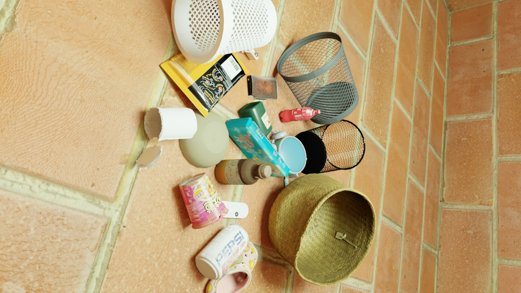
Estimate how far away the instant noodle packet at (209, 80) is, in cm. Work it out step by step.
Edge pixels: (162, 62), (208, 114)
Actual size ~ 17.8 cm
Apparent size = sqrt((208 - 162)**2 + (114 - 62)**2) = 69 px
Focal length ~ 370 px
Depth = focal length * actual size / apparent size = 370 * 17.8 / 69 = 95.4 cm
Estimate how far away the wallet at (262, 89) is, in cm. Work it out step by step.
Edge pixels: (247, 87), (277, 87)
Actual size ~ 9.2 cm
Apparent size = 277 - 247 = 30 px
Depth = focal length * actual size / apparent size = 370 * 9.2 / 30 = 113.5 cm
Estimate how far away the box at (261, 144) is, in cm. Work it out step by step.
Edge pixels: (233, 119), (280, 176)
Actual size ~ 21.1 cm
Apparent size = sqrt((280 - 233)**2 + (176 - 119)**2) = 74 px
Depth = focal length * actual size / apparent size = 370 * 21.1 / 74 = 105.5 cm
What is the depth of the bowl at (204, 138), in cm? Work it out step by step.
Edge pixels: (198, 112), (198, 167)
Actual size ~ 13.9 cm
Apparent size = 167 - 112 = 55 px
Depth = focal length * actual size / apparent size = 370 * 13.9 / 55 = 93.5 cm
